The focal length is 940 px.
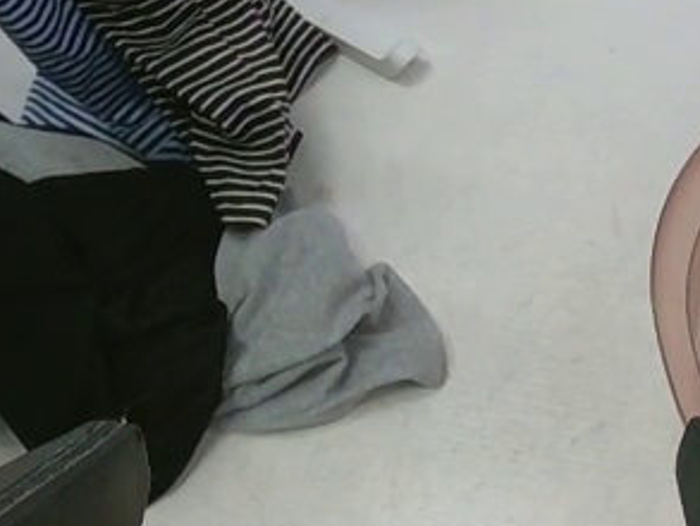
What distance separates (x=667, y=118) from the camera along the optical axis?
659 millimetres

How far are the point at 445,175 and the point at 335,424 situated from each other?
205 millimetres

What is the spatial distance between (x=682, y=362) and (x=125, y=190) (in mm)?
387

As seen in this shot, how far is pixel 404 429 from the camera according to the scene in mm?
575

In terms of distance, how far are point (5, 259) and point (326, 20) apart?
13.49 inches

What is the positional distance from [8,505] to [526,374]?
0.493 m

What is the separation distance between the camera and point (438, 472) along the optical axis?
1.811ft

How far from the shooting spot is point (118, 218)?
630 millimetres

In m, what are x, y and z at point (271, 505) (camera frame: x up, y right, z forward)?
(-0.148, -0.047, 0.570)

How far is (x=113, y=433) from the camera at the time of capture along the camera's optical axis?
5.56 inches

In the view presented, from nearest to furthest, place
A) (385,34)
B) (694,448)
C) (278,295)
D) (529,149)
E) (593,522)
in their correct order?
(694,448) → (593,522) → (278,295) → (529,149) → (385,34)

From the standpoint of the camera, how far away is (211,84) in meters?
0.675

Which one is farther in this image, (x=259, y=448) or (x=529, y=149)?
(x=529, y=149)

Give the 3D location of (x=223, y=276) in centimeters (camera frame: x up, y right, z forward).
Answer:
(-0.9, -8.3, 63.0)

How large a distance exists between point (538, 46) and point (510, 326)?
0.252 meters

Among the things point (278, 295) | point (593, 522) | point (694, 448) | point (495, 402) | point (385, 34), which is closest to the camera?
point (694, 448)

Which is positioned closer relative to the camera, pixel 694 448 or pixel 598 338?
pixel 694 448

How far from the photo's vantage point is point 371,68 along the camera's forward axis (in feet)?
2.514

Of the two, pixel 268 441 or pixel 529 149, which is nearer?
pixel 268 441

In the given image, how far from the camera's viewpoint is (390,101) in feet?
2.432

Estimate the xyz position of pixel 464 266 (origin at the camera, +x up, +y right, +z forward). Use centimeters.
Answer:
(-0.3, 7.8, 63.3)

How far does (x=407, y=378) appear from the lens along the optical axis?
0.581 metres

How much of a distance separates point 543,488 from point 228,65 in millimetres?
365
